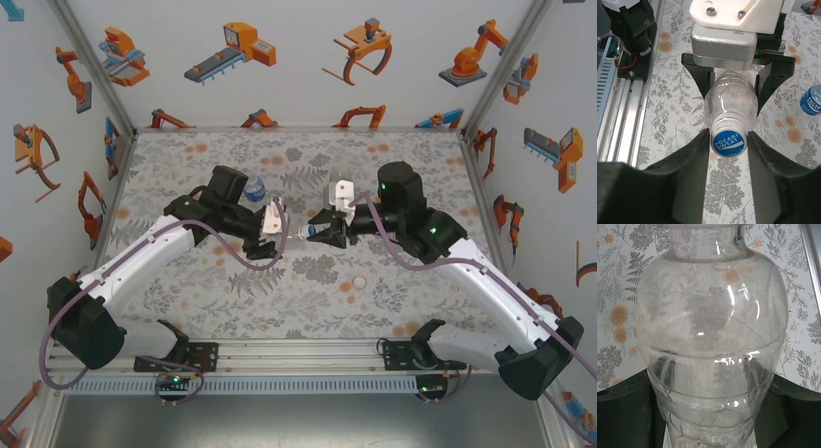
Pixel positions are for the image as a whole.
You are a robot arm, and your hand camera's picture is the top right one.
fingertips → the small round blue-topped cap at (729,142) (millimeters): 7
